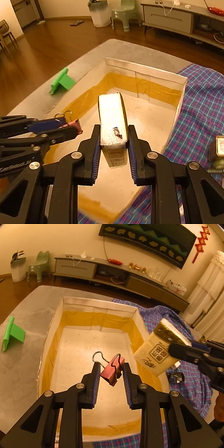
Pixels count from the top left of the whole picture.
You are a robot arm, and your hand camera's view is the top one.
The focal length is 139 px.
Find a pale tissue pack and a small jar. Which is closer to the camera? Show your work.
Pale tissue pack: pixel (112, 118), depth ≈ 11.3 cm
Small jar: pixel (222, 164), depth ≈ 19.1 cm
Compare the depths: 11.3 < 19.1
Closer: pale tissue pack
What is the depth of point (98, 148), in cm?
9.1
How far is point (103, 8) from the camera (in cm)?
193.3
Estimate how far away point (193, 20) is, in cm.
112.1
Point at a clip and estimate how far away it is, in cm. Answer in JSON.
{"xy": [75, 124], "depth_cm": 17.7}
